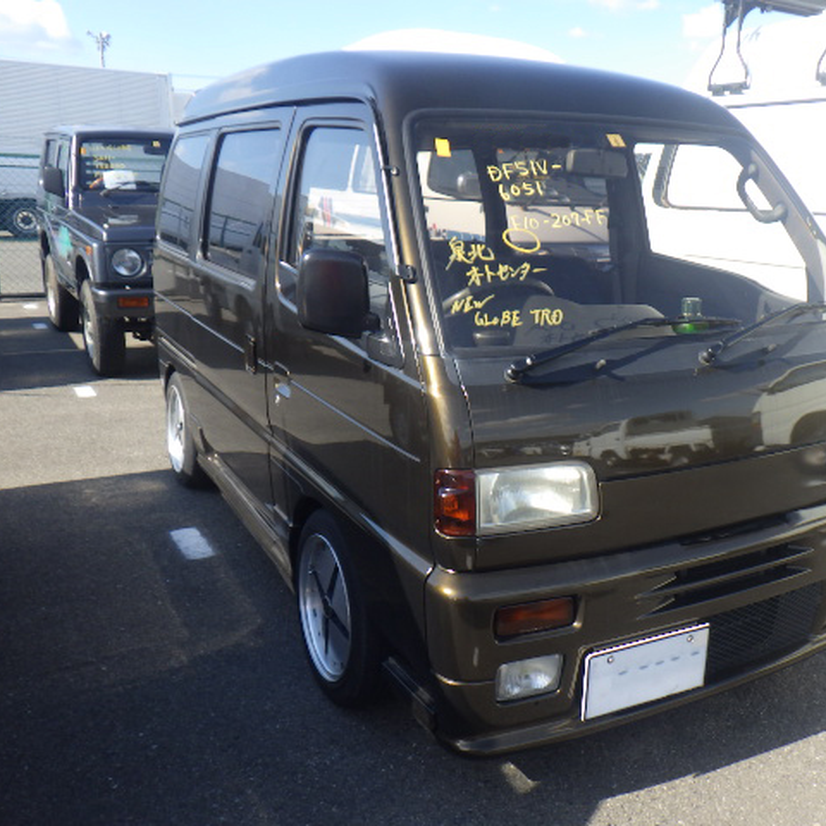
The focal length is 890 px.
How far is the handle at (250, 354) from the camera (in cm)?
253.4
